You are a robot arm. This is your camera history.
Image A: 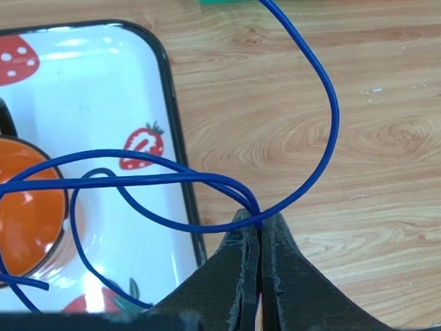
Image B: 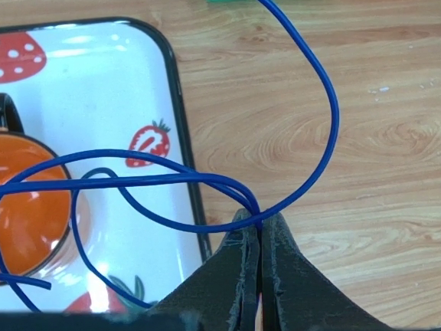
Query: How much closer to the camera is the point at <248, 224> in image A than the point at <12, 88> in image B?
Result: 10.7 inches
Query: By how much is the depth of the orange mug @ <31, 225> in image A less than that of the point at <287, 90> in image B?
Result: 2.3 inches
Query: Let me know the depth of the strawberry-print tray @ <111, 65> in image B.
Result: 16.2 inches
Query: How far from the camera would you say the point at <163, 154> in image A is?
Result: 15.8 inches
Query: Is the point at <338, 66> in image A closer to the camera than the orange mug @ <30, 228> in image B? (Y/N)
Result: N
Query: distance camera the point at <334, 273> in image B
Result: 15.7 inches
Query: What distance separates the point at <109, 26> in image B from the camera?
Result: 16.0 inches
